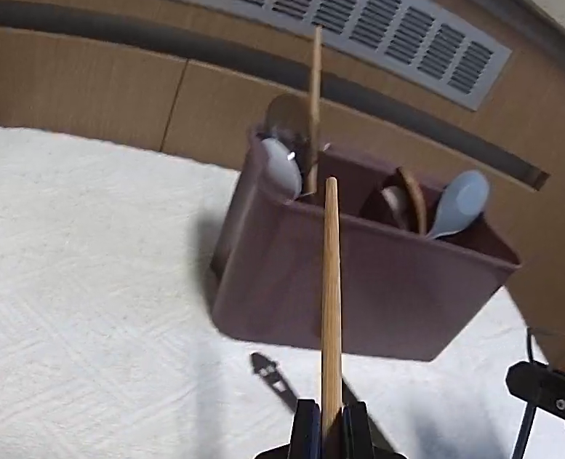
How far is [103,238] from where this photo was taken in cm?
29.5

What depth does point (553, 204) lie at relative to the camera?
20.18 inches

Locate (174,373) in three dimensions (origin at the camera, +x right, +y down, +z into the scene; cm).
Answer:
(-6.1, 7.7, 23.2)

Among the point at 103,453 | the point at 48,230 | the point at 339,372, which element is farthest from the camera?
the point at 48,230

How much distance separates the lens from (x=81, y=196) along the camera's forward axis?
322mm

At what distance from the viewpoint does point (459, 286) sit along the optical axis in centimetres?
26.3

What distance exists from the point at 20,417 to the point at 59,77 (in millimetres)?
308

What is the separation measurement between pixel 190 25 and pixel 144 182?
0.466 ft

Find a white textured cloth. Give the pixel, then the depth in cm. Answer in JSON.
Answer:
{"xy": [35, 312], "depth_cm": 22.6}

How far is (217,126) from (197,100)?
3.4 cm

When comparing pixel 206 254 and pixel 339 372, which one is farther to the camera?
pixel 206 254

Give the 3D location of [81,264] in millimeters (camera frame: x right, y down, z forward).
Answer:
(-130, 19, 269)

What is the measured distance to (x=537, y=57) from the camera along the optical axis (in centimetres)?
39.4

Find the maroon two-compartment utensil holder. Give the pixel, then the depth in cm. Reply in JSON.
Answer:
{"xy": [363, 283], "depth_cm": 25.0}

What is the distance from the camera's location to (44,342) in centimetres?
21.4

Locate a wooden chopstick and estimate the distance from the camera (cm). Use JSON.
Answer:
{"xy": [330, 297], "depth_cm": 13.9}

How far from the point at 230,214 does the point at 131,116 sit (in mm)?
188

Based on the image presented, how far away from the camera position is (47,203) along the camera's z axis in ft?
0.98

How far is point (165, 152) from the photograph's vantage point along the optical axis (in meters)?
0.43

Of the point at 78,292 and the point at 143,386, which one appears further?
the point at 78,292
